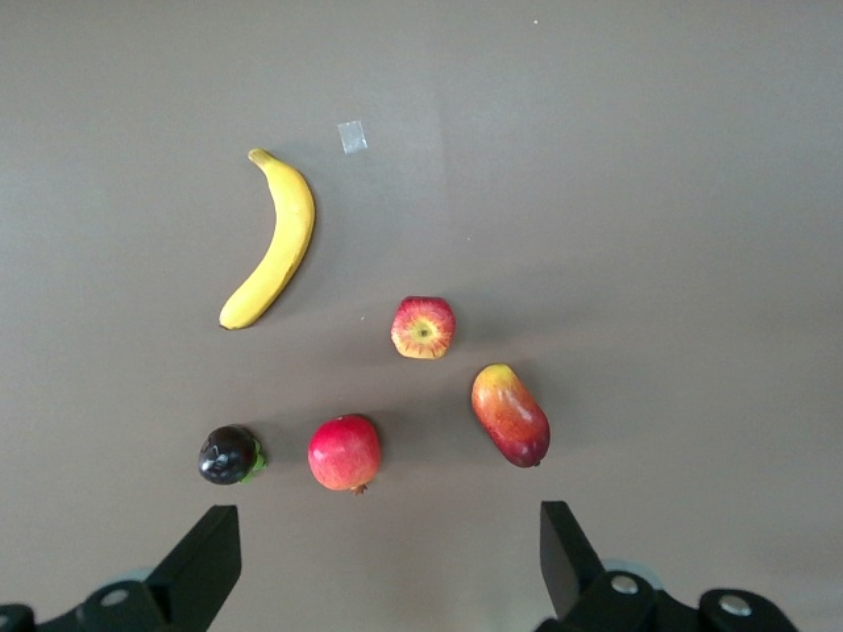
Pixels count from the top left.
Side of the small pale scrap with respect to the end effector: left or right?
left

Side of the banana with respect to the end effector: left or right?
left

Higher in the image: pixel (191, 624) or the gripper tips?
the gripper tips

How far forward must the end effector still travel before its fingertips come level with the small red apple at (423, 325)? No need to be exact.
35 cm

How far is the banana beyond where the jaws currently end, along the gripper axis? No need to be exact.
37 cm

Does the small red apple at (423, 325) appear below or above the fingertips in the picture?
above

